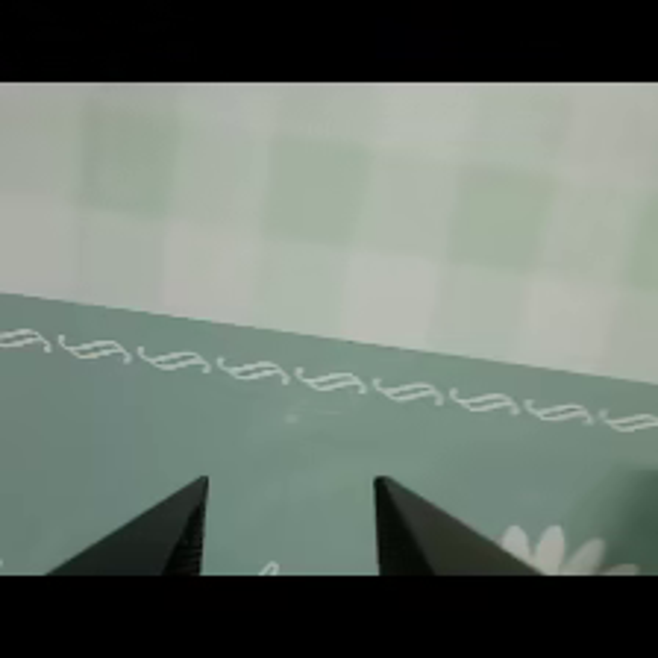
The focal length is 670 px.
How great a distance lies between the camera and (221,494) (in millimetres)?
320

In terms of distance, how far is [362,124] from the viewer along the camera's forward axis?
0.287 meters

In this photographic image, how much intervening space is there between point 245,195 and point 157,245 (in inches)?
1.76

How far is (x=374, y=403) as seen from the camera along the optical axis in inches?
12.38

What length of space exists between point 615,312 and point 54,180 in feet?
0.842

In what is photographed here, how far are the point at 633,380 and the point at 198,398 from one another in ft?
0.664

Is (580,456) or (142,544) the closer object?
(142,544)

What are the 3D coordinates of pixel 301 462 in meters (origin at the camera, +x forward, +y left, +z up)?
(0.319, -0.007, -0.046)

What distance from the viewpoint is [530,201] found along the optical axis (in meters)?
0.297

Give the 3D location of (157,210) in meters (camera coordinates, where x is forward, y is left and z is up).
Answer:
(0.294, 0.056, 0.068)

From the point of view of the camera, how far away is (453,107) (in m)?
0.286

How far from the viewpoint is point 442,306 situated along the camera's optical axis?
1.005 ft

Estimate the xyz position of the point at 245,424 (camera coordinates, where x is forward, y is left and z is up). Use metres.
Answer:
(0.315, 0.019, -0.028)

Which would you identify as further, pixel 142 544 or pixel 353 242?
pixel 353 242

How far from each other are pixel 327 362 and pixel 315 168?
0.086 metres

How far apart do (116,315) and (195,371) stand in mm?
44

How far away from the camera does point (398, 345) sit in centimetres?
31.0

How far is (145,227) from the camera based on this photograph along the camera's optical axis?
0.296m

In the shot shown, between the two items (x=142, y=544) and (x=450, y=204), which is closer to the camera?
(x=142, y=544)

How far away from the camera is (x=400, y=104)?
28.5 centimetres

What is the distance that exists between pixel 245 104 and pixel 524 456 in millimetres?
205
